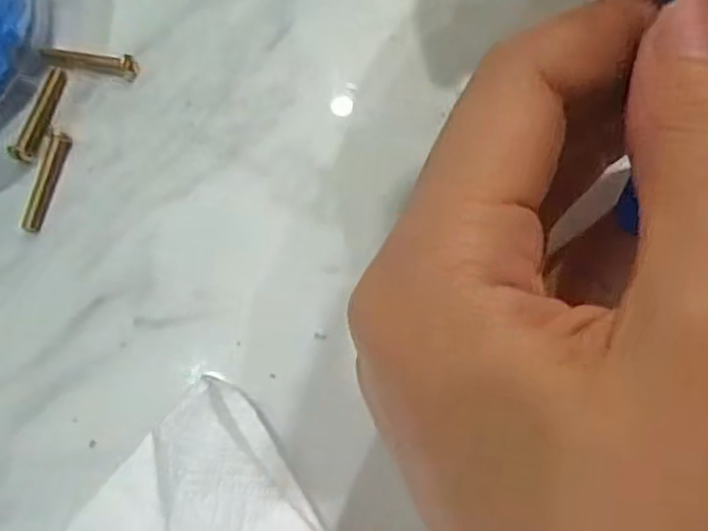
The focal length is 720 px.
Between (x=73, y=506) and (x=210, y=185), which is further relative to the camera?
(x=210, y=185)

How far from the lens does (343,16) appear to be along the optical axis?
202 millimetres

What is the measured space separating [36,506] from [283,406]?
0.058 m

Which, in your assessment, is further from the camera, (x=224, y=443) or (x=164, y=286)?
(x=164, y=286)

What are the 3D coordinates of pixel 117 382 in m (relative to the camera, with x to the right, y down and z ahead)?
(-0.055, 0.028, 0.180)

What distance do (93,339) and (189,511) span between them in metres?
0.056

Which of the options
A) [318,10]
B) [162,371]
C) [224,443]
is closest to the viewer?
[224,443]

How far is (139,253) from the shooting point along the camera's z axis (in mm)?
190

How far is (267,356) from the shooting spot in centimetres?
17.5

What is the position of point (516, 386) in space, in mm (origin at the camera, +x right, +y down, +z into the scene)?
(19, 14, 83)

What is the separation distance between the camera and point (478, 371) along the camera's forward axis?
0.280ft

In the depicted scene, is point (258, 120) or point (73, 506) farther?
point (258, 120)

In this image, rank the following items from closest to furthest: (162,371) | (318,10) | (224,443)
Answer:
(224,443), (162,371), (318,10)

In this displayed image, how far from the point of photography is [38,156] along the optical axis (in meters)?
0.203

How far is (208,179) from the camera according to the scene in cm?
19.3

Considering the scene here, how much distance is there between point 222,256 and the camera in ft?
0.608

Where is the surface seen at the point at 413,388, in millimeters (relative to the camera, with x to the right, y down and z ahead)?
(8, 16, 91)

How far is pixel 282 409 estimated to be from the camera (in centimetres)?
16.9

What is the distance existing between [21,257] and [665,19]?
0.160 metres

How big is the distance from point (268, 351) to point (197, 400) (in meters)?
0.024

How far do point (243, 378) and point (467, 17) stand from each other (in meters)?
0.110

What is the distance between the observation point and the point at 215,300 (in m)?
0.182

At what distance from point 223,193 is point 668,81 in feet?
0.393
